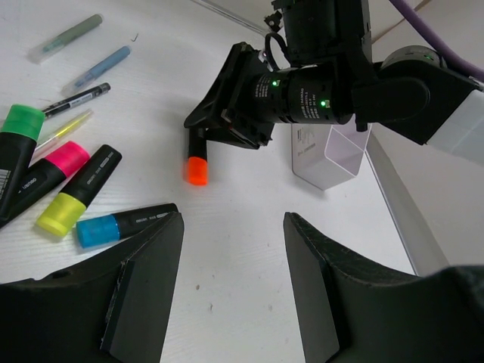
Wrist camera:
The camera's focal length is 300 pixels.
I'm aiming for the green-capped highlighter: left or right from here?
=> left
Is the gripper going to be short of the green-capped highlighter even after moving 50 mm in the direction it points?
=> yes
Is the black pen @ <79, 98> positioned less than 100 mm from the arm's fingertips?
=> no
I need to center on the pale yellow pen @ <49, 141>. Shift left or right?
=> left
